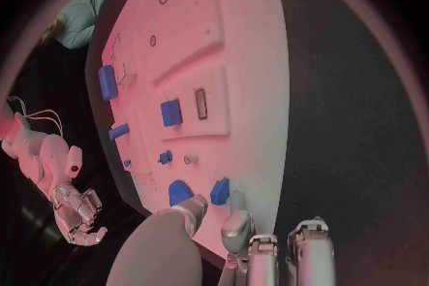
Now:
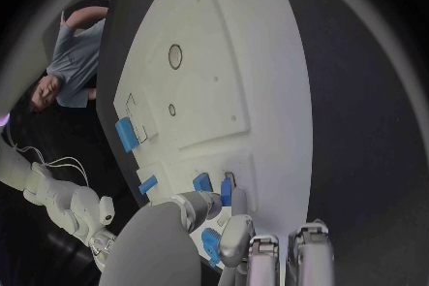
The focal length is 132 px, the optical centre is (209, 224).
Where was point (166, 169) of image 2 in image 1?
[139, 113]
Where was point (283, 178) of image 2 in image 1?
[259, 89]
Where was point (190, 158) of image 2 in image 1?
[163, 89]
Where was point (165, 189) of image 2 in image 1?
[135, 137]
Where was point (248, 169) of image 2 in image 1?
[220, 81]
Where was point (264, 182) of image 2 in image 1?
[238, 98]
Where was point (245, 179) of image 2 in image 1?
[216, 94]
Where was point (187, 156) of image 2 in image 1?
[160, 89]
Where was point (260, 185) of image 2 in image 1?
[234, 102]
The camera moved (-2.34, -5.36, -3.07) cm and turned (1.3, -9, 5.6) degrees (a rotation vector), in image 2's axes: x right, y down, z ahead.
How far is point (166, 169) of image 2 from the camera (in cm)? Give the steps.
Same point in image 1: (139, 113)
Lens distortion: too large to triangulate
Depth by eye ~ 22.2 cm
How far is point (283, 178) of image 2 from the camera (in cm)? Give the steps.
Same point in image 1: (259, 89)
Lens distortion: too large to triangulate
Depth by eye ~ 10.4 cm
